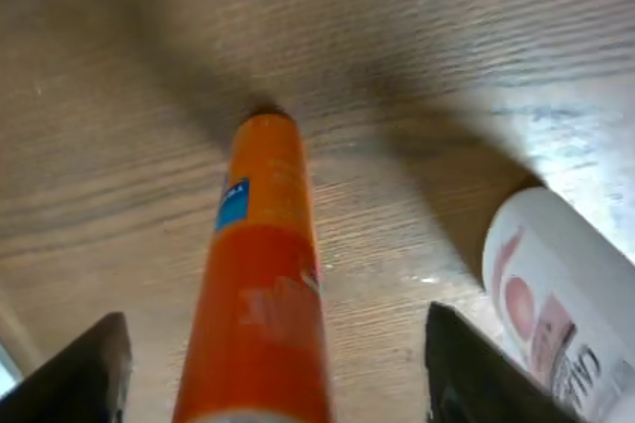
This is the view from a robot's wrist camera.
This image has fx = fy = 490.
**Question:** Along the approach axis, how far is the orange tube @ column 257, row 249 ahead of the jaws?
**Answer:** 1.7 centimeters

